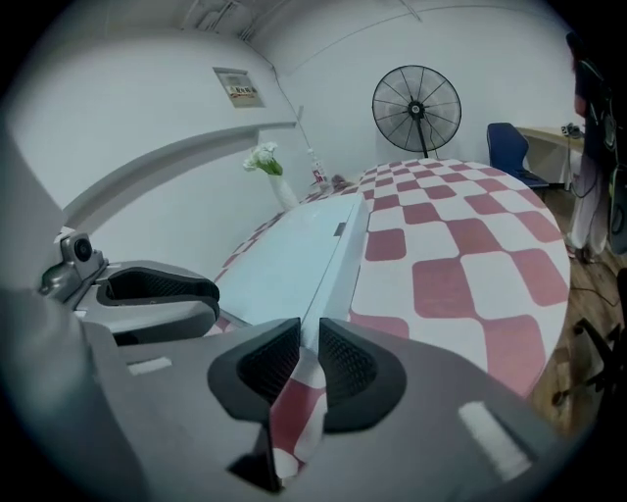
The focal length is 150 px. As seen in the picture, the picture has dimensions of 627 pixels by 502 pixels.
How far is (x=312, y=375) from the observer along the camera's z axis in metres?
0.12

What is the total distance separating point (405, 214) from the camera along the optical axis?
0.872 feet

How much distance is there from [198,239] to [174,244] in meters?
0.15

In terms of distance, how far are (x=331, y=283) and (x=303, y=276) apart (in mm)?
33

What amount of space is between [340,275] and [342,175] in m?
1.86

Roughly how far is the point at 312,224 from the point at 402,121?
145.8 centimetres

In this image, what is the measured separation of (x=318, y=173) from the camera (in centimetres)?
62.2

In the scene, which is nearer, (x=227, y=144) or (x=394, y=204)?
(x=394, y=204)

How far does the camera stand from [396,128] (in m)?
0.99

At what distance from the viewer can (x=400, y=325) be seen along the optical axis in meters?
0.12

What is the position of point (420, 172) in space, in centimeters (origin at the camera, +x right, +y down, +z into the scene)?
(36.6, -25.3, 40.1)

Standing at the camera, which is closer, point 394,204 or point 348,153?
point 394,204

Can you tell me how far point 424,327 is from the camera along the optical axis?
109mm

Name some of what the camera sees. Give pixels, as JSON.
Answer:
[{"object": "standing fan", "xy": [417, 101]}]

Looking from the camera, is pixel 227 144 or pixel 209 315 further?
pixel 227 144

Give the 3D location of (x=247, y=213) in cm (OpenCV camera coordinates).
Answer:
(-52.7, -28.0, 114.9)

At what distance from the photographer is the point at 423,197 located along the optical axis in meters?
0.28

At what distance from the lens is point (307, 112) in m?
1.39
